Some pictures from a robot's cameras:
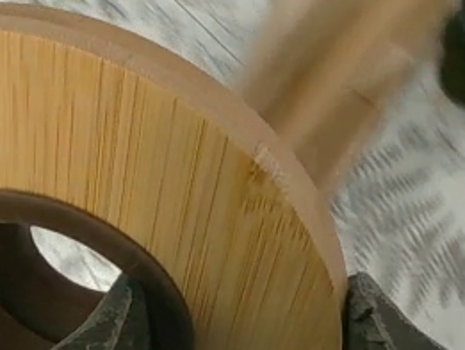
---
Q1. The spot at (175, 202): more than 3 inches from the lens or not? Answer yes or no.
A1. yes

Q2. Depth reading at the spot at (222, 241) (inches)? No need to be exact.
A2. 5

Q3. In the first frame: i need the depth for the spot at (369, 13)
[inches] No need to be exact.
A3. 12

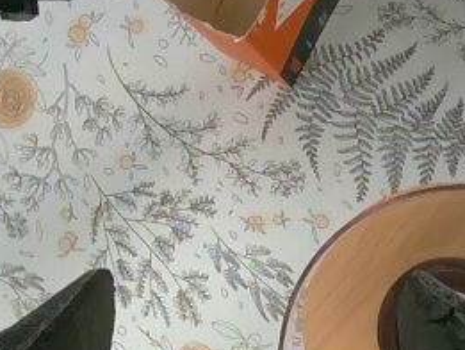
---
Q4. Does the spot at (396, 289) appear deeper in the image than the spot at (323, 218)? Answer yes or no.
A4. no

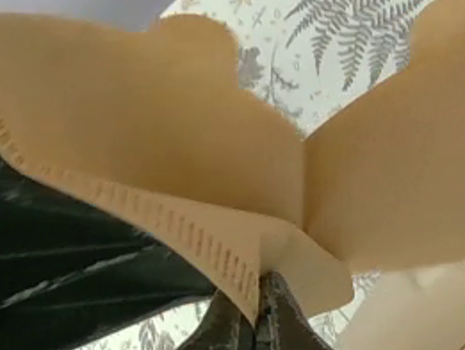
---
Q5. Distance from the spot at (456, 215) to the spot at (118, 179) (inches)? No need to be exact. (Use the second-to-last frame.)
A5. 10

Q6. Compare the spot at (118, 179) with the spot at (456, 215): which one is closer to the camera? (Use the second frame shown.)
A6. spot at (456, 215)

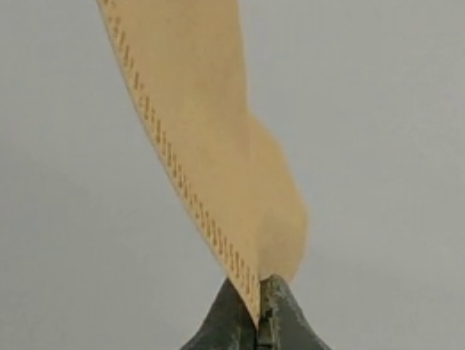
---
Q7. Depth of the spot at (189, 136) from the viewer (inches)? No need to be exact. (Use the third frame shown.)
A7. 5

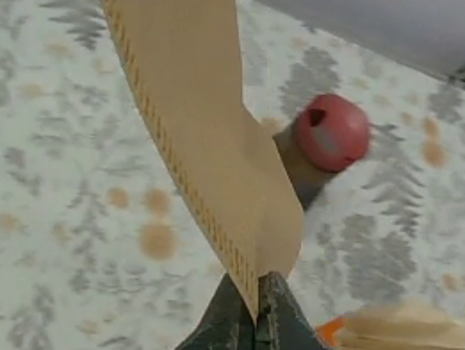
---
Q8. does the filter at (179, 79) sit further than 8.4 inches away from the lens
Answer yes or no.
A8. no

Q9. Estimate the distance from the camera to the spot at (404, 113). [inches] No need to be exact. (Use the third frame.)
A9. 6

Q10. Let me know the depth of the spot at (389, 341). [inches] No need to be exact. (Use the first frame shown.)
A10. 4

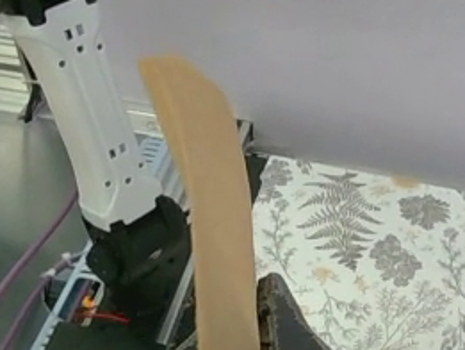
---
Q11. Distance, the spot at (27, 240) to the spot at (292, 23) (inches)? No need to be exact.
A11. 16

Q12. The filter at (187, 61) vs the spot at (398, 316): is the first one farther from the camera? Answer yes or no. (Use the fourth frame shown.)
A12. no

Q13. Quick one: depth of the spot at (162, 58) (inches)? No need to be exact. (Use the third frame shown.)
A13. 5

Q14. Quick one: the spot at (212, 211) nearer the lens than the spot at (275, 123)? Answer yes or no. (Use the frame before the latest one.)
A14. yes

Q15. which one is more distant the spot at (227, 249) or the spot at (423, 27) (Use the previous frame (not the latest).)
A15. spot at (423, 27)

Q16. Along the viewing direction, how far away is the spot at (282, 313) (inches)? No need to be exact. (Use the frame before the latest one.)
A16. 5

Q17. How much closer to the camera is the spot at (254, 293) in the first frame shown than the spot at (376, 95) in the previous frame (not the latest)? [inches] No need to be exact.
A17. 30

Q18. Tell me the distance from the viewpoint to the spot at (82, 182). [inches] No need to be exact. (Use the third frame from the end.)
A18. 25

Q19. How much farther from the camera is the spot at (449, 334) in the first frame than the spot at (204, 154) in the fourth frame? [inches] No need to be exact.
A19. 11

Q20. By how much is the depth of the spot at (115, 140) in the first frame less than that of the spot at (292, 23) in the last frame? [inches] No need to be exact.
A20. 28

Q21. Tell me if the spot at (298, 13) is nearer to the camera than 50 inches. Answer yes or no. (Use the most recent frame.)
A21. yes

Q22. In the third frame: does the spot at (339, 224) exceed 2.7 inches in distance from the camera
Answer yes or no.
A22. yes

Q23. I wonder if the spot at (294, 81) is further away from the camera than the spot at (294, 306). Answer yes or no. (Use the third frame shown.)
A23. yes

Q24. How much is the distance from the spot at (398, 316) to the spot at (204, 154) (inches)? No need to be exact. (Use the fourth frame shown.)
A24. 24

